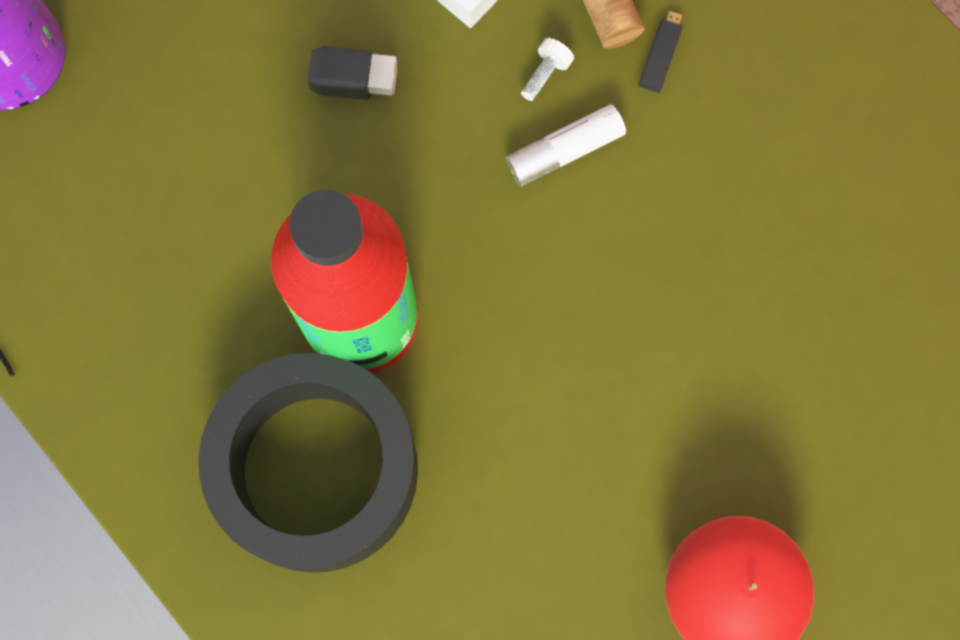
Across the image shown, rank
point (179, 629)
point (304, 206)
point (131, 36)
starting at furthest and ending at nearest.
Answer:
point (179, 629), point (131, 36), point (304, 206)

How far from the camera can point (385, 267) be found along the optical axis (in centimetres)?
65.6

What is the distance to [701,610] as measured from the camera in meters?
0.700

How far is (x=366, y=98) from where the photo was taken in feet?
2.671

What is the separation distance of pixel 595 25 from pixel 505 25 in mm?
52

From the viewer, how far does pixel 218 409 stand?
2.408ft

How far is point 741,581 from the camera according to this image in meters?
0.696

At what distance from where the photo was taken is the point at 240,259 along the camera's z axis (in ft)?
2.627

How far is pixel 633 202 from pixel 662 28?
10.1 centimetres

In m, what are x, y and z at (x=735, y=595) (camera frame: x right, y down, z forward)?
(0.120, 0.130, 0.695)

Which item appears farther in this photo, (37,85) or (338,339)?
(37,85)

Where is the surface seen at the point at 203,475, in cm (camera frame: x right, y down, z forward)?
(-13.6, 7.7, 72.7)

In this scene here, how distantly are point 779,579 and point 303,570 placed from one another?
236 mm

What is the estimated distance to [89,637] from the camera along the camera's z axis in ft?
4.914

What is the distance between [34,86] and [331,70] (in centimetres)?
16.2

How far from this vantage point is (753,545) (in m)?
0.704

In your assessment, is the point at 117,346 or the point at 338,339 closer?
the point at 338,339
